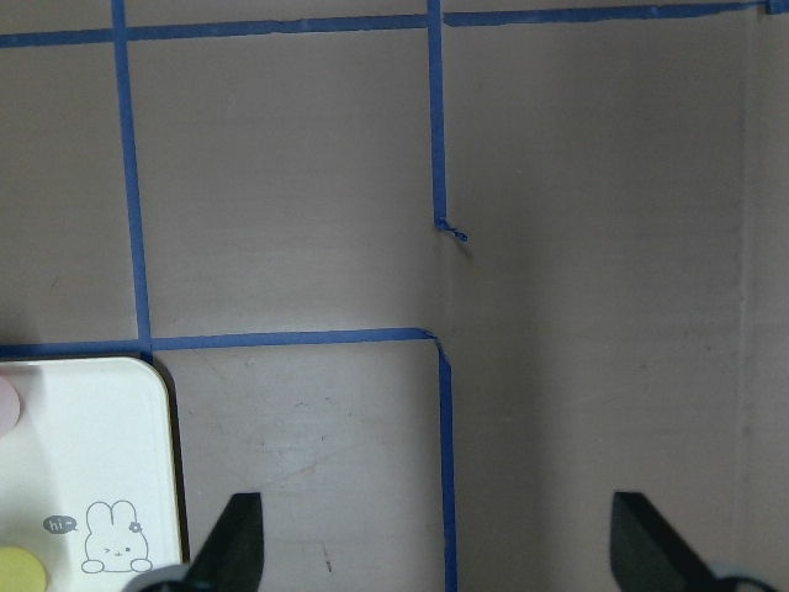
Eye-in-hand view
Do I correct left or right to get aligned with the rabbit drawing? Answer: Going by the photo, left.
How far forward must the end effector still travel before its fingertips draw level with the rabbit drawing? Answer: 29.4 centimeters more.
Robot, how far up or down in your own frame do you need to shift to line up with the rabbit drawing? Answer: A correction of 18.3 centimeters down.
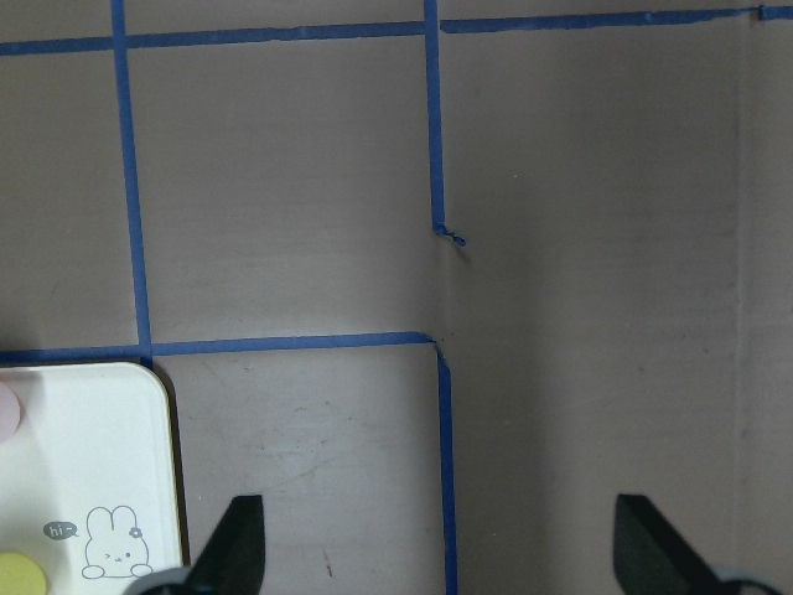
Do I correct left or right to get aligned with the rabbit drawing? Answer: Going by the photo, left.
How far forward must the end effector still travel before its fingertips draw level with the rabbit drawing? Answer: 29.5 centimeters more.
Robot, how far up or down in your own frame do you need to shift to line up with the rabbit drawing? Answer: A correction of 18.6 centimeters down.
